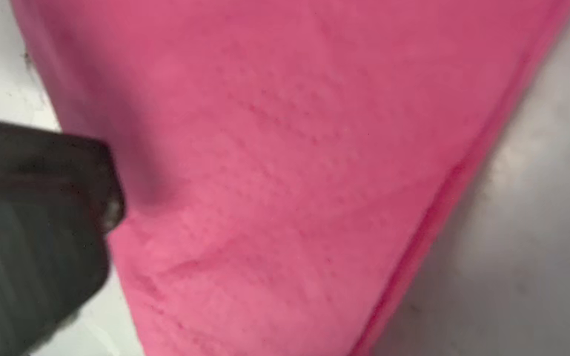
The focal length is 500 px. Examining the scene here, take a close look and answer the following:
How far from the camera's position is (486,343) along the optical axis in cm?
7.6

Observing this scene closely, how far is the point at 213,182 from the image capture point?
0.251ft

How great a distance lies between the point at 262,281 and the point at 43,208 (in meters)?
0.035

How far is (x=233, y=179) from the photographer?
0.074 m

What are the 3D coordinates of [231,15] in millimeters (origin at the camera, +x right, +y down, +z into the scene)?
(-7, -18, 59)

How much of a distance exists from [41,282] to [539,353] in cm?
6.8

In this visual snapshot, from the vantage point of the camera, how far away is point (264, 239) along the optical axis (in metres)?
0.077

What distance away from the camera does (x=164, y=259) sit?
9.2 cm

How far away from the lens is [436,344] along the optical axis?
0.082 m

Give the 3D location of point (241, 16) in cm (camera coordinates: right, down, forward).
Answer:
(-0.5, -1.8, 5.8)

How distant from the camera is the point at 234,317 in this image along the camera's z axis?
8.8cm

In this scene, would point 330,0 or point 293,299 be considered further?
point 293,299

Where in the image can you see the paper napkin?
[255, 55]

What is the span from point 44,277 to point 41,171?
0.061 ft

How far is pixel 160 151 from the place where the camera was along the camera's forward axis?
80mm
